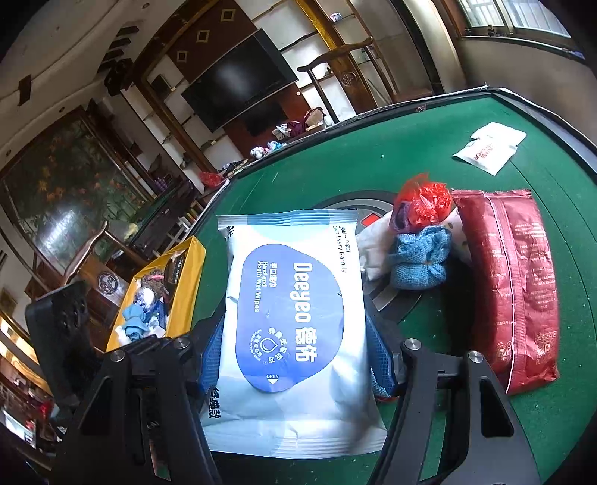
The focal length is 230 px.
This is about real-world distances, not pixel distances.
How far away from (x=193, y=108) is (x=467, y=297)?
9.772ft

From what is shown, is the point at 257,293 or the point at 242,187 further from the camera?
the point at 242,187

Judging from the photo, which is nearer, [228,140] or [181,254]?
[181,254]

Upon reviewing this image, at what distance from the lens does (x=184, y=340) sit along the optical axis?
0.076 metres

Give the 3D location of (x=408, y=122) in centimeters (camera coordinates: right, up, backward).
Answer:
(24.3, 25.9, -39.9)

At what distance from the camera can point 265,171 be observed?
628mm

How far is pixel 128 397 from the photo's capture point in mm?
47

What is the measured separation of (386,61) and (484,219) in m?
2.221

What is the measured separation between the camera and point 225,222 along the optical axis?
13.1 cm

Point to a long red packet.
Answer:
(515, 288)

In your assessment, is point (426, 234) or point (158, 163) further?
point (158, 163)

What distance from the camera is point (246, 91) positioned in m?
2.002

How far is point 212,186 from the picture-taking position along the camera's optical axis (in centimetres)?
276.3

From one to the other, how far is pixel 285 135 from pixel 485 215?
8.133 feet

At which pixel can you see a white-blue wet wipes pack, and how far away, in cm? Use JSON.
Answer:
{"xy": [294, 318], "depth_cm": 9.6}

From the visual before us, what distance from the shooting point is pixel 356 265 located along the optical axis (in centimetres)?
11.0

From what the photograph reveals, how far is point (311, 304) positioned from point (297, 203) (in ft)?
1.021

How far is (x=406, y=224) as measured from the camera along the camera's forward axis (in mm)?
179

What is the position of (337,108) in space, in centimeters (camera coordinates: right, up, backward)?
(44.5, 141.5, -206.7)
